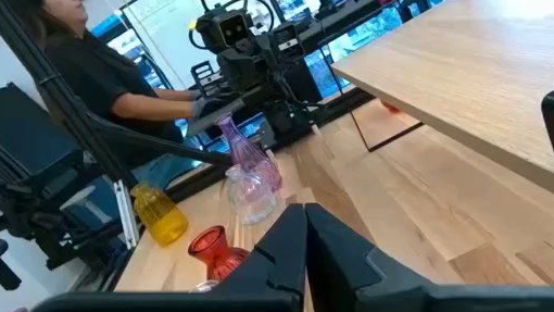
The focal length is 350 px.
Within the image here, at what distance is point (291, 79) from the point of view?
114.0cm

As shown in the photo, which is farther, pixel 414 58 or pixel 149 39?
pixel 149 39

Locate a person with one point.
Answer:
(91, 59)

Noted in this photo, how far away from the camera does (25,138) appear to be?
2.968 meters

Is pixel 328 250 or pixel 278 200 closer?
pixel 328 250

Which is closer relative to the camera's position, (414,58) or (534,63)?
(534,63)

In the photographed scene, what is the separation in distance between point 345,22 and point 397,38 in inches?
27.86

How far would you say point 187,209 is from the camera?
71.4cm

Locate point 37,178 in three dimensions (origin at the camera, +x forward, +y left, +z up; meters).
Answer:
(0.814, 0.564, -0.054)

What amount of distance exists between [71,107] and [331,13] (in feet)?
2.745

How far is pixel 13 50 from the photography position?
2.112 ft

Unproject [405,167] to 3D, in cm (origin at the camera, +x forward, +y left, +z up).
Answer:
(45.3, -16.5, -1.5)

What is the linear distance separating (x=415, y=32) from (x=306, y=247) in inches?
15.58

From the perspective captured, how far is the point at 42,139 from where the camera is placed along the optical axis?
3.130m

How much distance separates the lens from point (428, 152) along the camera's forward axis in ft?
1.506

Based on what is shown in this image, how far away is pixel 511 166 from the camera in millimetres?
152

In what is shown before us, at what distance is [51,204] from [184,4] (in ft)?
9.272

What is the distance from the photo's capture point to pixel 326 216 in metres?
0.094
